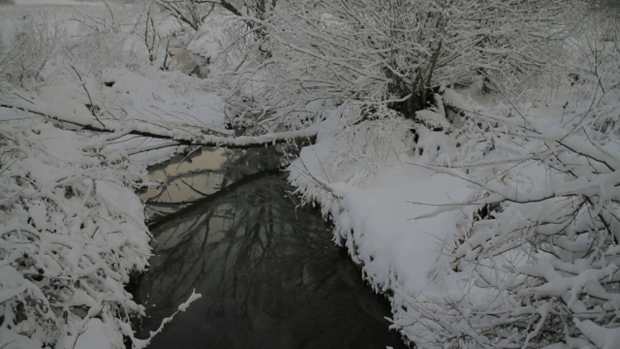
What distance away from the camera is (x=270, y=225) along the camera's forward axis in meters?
8.04

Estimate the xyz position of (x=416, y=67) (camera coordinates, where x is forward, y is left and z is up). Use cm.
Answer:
(745, -210, 211)

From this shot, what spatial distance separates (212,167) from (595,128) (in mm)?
8924

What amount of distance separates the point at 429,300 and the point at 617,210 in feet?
4.60

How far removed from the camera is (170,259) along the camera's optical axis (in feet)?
22.6

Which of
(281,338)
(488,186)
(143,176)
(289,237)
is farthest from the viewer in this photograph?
(289,237)

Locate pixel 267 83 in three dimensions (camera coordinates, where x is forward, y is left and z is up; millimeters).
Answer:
(9516, 1083, 2304)

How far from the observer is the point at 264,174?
10.7 m

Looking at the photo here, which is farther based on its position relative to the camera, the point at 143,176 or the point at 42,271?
the point at 143,176

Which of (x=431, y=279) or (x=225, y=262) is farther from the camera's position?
(x=225, y=262)

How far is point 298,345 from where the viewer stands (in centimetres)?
485

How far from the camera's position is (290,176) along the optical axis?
1001cm

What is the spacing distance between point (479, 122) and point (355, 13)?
318 cm

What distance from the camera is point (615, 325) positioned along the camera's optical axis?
73.4 inches

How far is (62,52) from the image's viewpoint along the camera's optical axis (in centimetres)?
1154

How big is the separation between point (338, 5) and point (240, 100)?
14.6ft

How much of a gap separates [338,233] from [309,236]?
2.69 ft

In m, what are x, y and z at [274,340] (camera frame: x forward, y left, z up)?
(4.96, 0.46, -2.18)

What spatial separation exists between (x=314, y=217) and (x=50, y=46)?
26.5 feet

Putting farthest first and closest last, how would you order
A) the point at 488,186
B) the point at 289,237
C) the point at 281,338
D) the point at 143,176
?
the point at 289,237 > the point at 143,176 > the point at 281,338 > the point at 488,186

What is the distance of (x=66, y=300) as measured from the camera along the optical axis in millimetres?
3740

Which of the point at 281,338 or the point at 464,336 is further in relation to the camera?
the point at 281,338

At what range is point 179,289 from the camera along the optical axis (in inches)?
237
